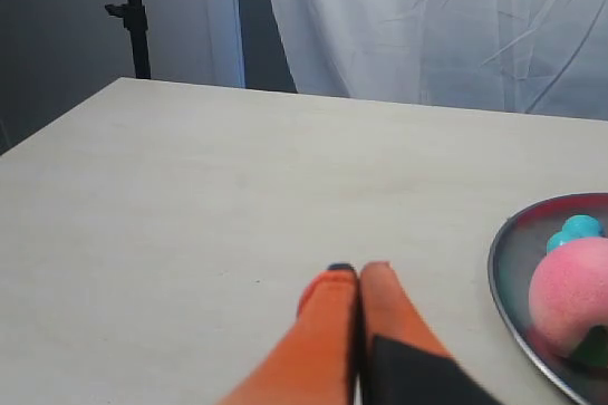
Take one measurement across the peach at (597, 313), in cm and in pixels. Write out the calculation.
True size ≈ 7.6 cm
Endpoints: (597, 238), (597, 366)
Size in pixels = 366 - 238 = 128 px
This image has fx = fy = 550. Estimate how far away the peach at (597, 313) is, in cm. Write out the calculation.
Distance from the camera = focal length · true size / size in pixels = 550 · 7.6 / 128 = 32.7 cm
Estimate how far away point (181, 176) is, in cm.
52.5
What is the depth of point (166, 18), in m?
1.012
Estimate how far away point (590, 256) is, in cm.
32.7
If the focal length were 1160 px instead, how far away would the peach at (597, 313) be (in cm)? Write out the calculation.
Distance from the camera = focal length · true size / size in pixels = 1160 · 7.6 / 128 = 68.9 cm
